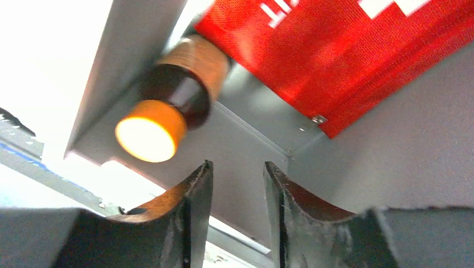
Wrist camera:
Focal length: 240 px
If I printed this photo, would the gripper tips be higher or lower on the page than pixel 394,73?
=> The gripper tips are lower in the photo.
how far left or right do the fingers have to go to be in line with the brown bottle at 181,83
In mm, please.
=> 30 millimeters left, more or less.
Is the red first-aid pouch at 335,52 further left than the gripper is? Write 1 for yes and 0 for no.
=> 0
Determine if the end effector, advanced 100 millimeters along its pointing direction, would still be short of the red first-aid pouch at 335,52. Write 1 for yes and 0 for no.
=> 0
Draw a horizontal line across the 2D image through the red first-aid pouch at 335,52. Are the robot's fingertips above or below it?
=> In the 2D image, the robot's fingertips are below the red first-aid pouch at 335,52.
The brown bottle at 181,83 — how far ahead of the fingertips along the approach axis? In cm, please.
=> Close to 2.5 centimeters.
